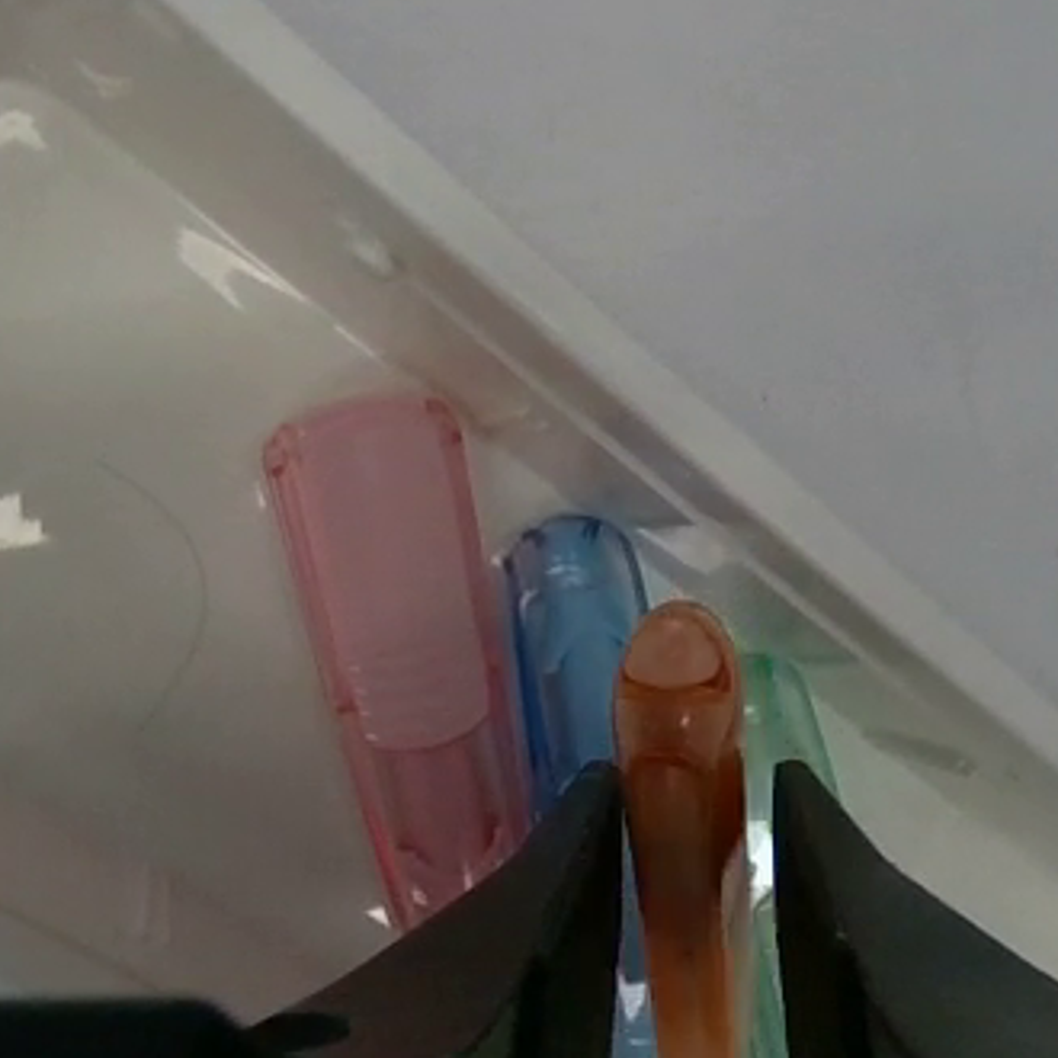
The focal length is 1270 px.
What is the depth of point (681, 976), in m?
0.149
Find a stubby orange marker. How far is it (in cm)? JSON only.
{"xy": [678, 671], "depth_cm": 14.0}
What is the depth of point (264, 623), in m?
0.181
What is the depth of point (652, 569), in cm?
19.8
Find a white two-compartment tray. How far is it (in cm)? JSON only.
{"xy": [24, 222], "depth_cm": 16.4}
